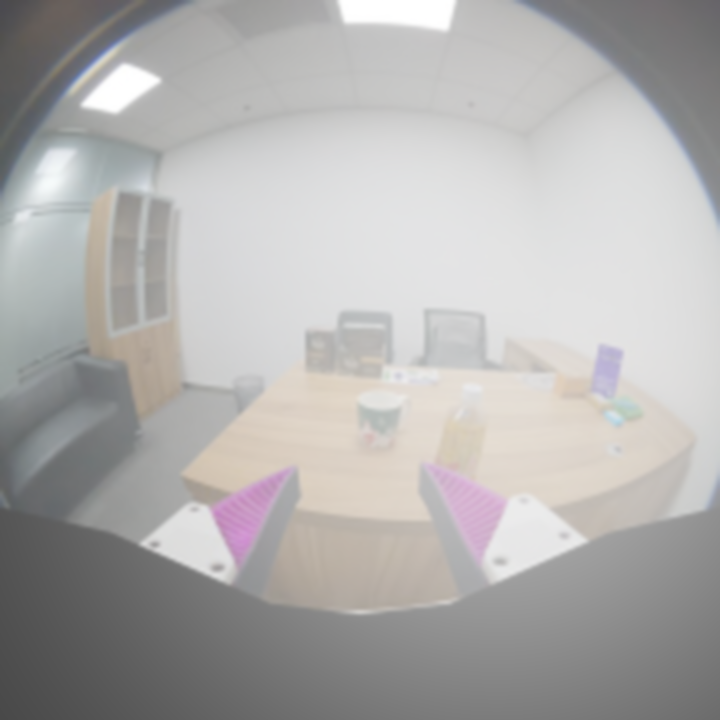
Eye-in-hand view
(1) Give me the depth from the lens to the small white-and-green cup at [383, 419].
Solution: about 51.2 centimeters
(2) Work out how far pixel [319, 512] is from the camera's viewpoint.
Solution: about 36.5 centimeters
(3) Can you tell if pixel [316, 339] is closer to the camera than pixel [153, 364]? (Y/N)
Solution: Y
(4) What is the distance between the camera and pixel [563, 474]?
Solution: about 40.8 centimeters
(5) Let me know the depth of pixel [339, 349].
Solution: about 94.5 centimeters
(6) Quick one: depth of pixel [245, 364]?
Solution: about 231.0 centimeters
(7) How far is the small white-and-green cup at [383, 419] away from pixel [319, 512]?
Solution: about 21.2 centimeters
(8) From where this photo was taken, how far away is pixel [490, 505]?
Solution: about 9.4 centimeters
